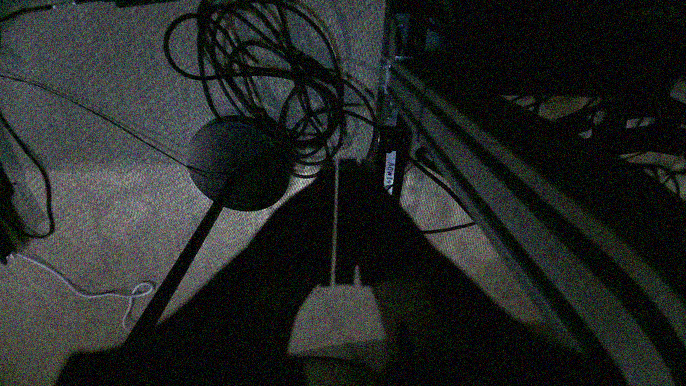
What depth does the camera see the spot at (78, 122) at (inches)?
Roughly 9.9in.

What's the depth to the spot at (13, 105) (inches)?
Roughly 9.4in.

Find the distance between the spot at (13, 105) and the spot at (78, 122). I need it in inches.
Roughly 1.9in.

